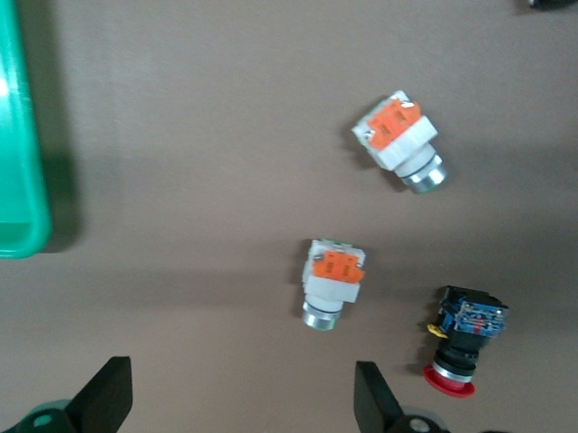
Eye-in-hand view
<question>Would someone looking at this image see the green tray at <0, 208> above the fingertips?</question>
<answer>Yes.</answer>
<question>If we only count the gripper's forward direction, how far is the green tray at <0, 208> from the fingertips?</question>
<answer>124 millimetres.</answer>
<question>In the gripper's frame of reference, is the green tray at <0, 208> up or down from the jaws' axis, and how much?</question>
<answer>Up 75 millimetres.</answer>
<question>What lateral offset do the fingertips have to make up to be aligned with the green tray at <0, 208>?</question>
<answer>Left 190 millimetres.</answer>
